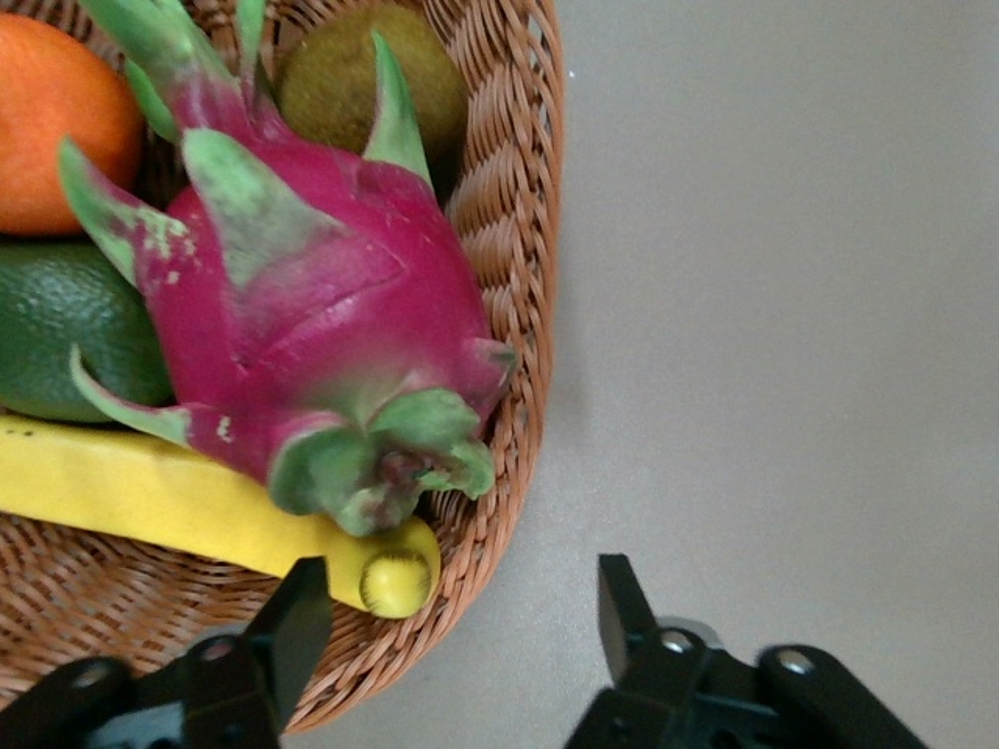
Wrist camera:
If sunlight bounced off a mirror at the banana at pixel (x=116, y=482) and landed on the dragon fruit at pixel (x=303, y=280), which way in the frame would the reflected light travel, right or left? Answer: Right.
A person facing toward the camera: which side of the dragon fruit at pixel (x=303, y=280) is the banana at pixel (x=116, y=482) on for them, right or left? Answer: Right.
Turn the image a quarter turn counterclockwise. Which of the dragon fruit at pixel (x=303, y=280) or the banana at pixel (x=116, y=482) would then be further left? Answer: The dragon fruit.
